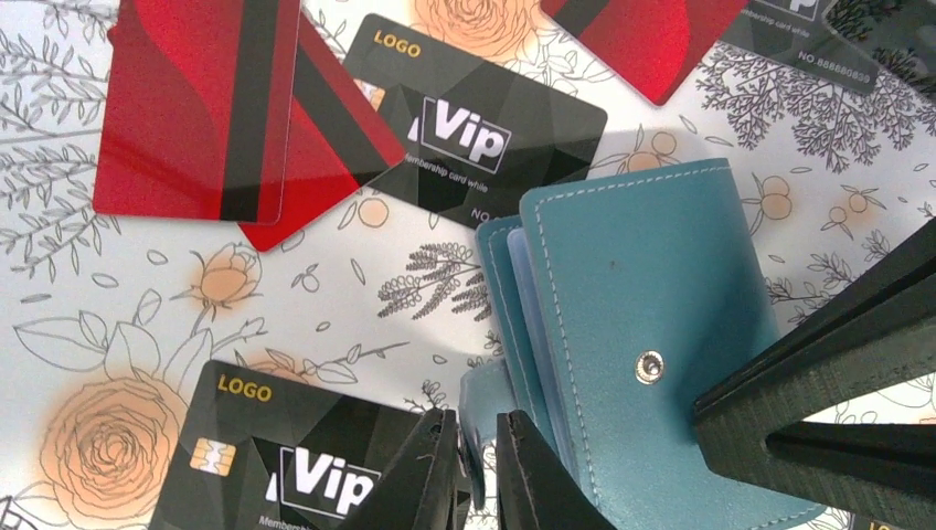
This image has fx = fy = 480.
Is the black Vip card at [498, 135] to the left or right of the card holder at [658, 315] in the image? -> left
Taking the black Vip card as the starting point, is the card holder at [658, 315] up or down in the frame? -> down
